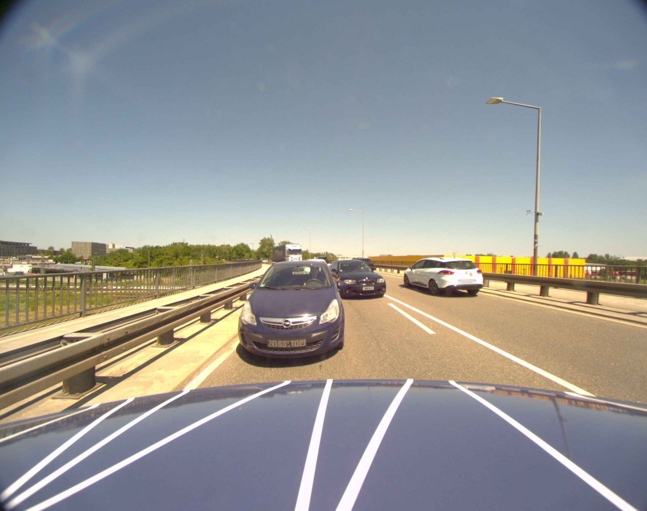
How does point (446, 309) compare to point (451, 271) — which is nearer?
point (446, 309)

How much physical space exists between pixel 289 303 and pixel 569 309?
777 centimetres

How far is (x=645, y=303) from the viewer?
194 inches

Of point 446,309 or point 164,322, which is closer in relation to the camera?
point 164,322

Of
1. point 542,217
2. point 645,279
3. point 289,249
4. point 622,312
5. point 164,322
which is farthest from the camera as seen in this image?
point 289,249

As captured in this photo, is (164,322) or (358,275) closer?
(164,322)

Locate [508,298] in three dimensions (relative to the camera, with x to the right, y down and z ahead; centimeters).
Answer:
(663, 153, 826)

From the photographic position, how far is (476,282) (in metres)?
7.56

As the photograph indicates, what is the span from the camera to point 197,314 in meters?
4.27

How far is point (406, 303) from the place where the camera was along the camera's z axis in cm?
821

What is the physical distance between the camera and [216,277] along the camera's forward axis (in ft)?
40.4

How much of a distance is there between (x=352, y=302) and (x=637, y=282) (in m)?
9.01

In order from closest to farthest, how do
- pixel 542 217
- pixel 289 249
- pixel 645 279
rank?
pixel 645 279
pixel 542 217
pixel 289 249

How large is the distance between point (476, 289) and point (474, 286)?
0.48 ft

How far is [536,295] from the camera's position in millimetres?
8552

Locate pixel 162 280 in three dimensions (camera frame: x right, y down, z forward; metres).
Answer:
(-5.29, 0.83, 8.01)

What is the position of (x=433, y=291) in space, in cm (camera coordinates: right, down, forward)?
(416, 137, 883)

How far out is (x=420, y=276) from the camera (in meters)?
9.84

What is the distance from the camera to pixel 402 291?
11.2m

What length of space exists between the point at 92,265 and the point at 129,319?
70923 millimetres

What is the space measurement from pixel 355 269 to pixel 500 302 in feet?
17.9

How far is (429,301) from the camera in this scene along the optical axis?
834 cm

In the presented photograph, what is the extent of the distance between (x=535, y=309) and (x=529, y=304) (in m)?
0.46
